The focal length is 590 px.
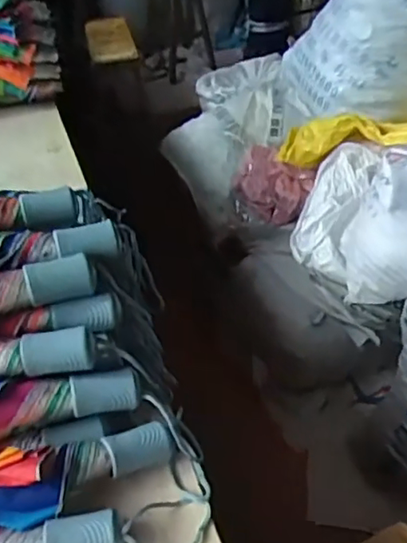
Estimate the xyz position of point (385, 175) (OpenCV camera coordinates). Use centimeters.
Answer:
(36.0, -18.7, 121.5)

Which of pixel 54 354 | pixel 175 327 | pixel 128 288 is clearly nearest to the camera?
pixel 54 354

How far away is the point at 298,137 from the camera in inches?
59.95

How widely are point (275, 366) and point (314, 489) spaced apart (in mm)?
347

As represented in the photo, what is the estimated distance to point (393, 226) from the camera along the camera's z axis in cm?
121.5

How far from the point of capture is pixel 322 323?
1471mm

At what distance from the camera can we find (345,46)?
1559mm

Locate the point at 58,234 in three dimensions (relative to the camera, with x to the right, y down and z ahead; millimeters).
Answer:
(-132, -33, 544)

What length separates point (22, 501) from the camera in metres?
0.439

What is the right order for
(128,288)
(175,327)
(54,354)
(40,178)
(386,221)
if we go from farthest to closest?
(175,327), (386,221), (40,178), (128,288), (54,354)

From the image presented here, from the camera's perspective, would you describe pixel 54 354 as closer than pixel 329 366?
Yes

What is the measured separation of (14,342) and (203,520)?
0.708 feet

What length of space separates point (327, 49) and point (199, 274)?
0.656 m

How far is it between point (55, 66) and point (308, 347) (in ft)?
2.920

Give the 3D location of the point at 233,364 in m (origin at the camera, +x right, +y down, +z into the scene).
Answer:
(0.076, 0.240, 1.499)

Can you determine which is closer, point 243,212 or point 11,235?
point 11,235

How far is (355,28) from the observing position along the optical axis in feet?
5.034

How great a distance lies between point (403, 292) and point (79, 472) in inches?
36.28

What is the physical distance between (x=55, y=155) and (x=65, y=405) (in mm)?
631

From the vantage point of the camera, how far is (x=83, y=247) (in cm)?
55.1

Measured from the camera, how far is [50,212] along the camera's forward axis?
0.639 m

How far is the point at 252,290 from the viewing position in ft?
5.235

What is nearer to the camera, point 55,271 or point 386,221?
point 55,271
